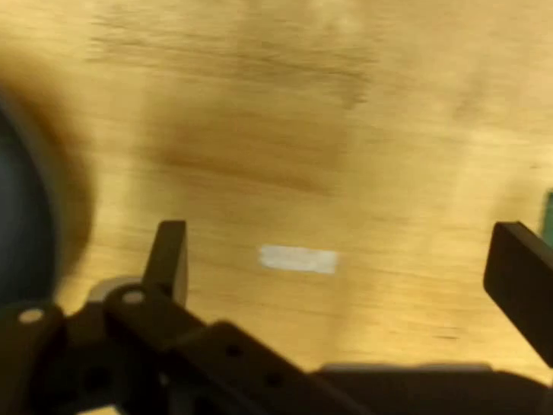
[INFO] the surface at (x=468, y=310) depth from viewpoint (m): 0.313
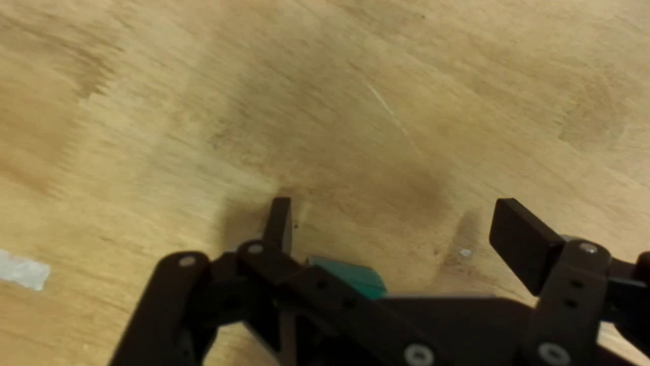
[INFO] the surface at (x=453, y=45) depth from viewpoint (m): 0.165
